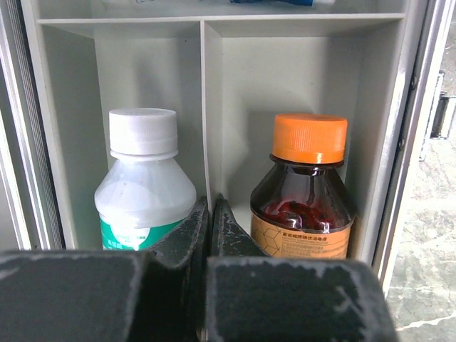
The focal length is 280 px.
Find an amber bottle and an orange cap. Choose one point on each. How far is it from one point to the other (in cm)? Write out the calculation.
Amber bottle: pixel (301, 206), depth ≈ 10.8 cm
Orange cap: pixel (306, 138), depth ≈ 10.3 cm
Offset in the image plane ≈ 2.6 cm
Depth offset = 10.8 − 10.3 = 0.5 cm
Distance = √(offset in the image plane² + depth offset²) = √(2.6² + 0.5²) = 2.6 cm
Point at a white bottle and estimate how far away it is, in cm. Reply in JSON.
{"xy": [146, 194], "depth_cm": 11.0}
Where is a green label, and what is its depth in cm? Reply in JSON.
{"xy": [117, 236], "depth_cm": 11.1}
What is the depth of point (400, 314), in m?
0.246
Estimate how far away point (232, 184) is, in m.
0.152
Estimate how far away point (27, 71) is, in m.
0.108
